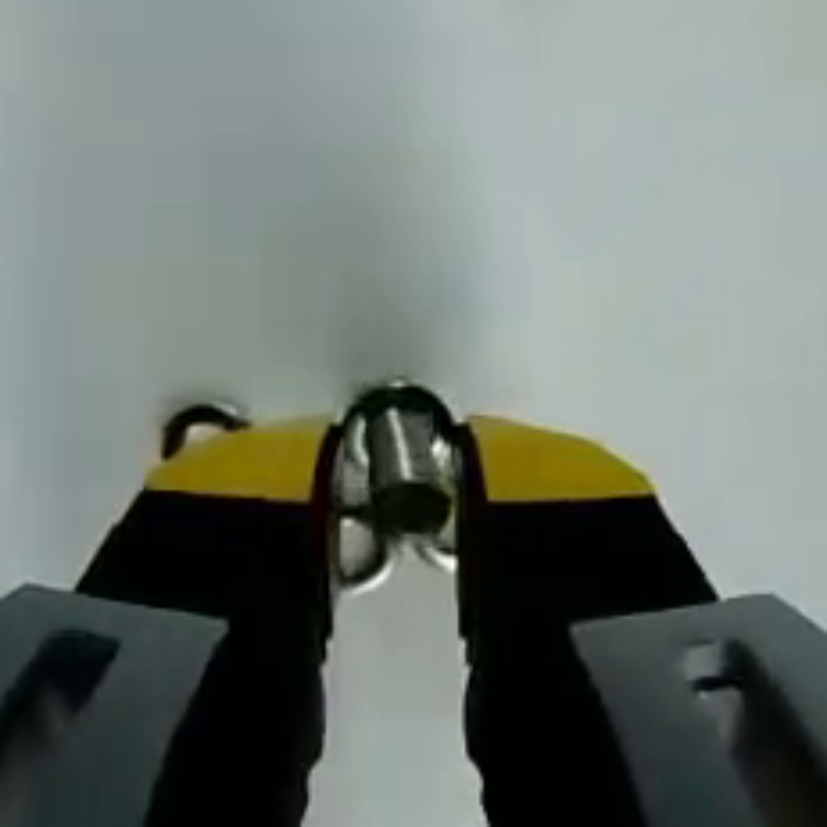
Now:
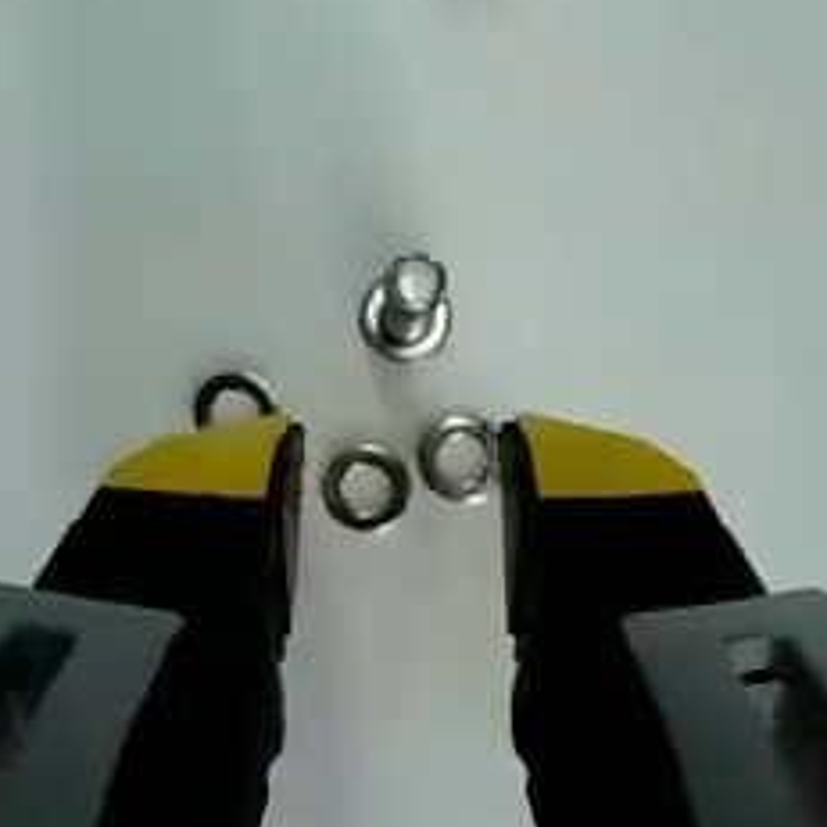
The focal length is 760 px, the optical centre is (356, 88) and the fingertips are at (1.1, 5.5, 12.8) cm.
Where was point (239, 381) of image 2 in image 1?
[209, 410]
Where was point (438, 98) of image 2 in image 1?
[484, 94]
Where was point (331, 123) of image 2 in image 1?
[354, 109]
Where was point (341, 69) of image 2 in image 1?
[374, 48]
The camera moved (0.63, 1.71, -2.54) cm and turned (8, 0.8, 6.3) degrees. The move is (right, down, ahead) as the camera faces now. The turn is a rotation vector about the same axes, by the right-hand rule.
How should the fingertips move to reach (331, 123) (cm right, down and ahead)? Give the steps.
In image 1: (354, 109)
Lens distortion: small
Corrected for the turn = (354, 109) rotated by (-8, -0.8, -6.3) degrees = (352, 217)
Shift in y = 217 - 123 = 94 px
Pixels from centre = 217 - 88 = 129 px
Depth = (focal length * move down - pixels from centre * move ahead) / shift = (760 * 1.71 - 129 * (-2.54)) / 94 = (1299.6 - (-327.66)) / 94 = 1627.26 / 94 = 17.3 cm
Right of the camera = (x - centre x) * depth / focal length = (331 - 356) * 17.3 / 760 = -0.6 cm
Down from the camera = (y - centre y) * depth / focal length = (123 - 88) * 17.3 / 760 = 0.8 cm
Offset = (right, down, depth) - fingertips = (-0.6, 0.8, 17.3) - (1.1, 5.5, 12.8) = (-1.7, -4.7, 4.5) cm
Between the fingers? no
